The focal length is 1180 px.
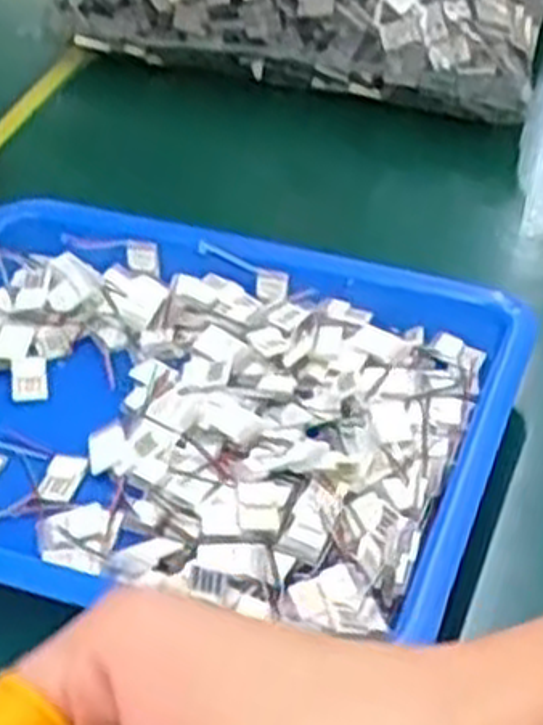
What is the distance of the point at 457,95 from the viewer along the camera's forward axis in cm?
53.3

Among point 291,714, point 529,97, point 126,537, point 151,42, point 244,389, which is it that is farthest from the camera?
point 151,42

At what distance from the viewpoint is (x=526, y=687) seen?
22.4 cm

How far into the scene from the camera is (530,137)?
0.536 meters

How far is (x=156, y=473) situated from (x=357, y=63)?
0.249 meters

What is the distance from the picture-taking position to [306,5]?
54.2cm

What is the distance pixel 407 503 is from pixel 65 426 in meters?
0.120

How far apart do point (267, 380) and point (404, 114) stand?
0.209 metres

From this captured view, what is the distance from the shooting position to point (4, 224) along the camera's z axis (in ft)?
1.505

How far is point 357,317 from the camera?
1.387ft

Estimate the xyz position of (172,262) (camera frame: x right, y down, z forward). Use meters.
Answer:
(-0.037, -0.037, 0.446)

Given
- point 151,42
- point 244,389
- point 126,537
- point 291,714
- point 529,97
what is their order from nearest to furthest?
1. point 291,714
2. point 126,537
3. point 244,389
4. point 529,97
5. point 151,42

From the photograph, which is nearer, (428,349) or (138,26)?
(428,349)

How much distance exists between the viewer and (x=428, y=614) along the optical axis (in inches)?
12.44

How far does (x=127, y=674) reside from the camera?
22.7 centimetres

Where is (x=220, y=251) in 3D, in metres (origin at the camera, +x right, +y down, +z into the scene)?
(-0.019, -0.041, 0.439)

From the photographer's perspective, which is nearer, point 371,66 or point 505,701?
point 505,701

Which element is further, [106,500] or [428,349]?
[428,349]

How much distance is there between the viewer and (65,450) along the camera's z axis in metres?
0.389

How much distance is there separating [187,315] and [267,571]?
118 mm

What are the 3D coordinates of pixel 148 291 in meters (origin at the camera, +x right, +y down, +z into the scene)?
(-0.045, -0.026, 0.438)

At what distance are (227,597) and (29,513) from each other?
7.3cm

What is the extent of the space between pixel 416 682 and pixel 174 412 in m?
0.186
